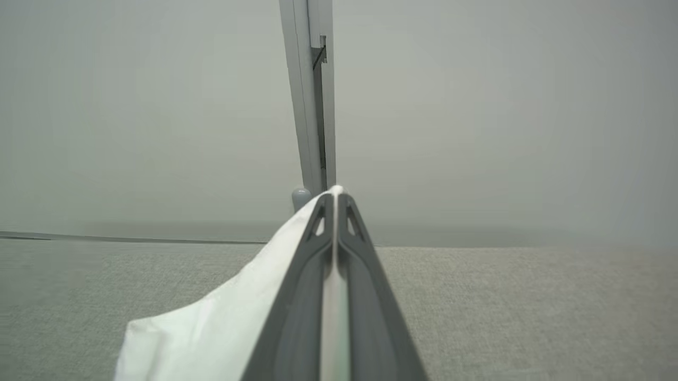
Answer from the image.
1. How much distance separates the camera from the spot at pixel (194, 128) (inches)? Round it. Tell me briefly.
Depth: 18 inches.
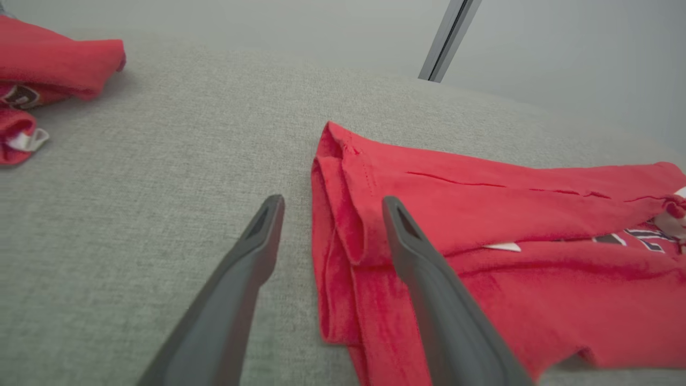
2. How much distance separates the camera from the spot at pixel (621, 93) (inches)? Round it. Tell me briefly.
Depth: 27 inches.
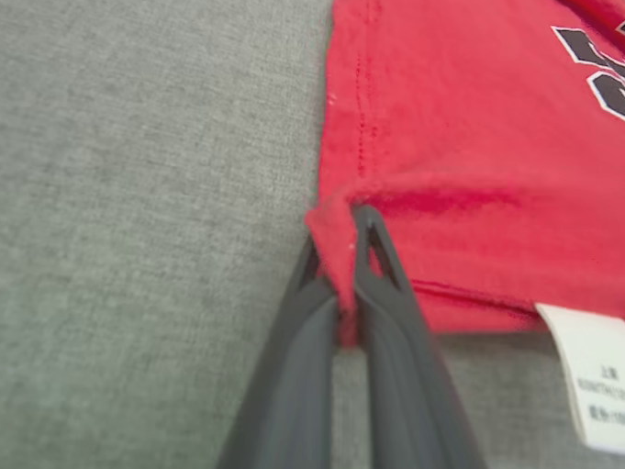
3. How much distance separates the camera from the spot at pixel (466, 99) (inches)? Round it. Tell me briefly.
Depth: 7 inches.
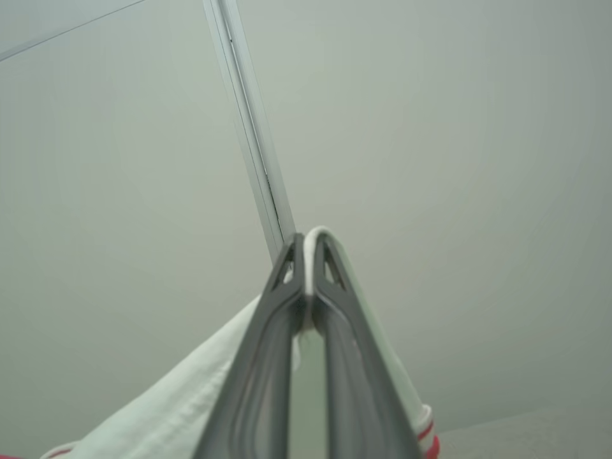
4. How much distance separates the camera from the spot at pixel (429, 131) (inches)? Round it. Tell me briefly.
Depth: 25 inches.
